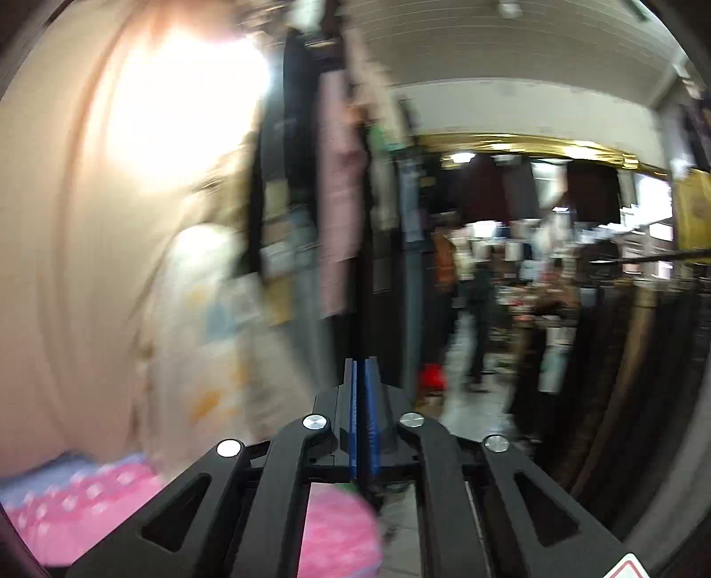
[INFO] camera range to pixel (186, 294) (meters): 0.323
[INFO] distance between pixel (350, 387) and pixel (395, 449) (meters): 0.034
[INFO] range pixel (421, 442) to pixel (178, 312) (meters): 0.364
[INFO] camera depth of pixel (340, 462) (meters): 0.068
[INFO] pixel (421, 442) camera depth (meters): 0.068
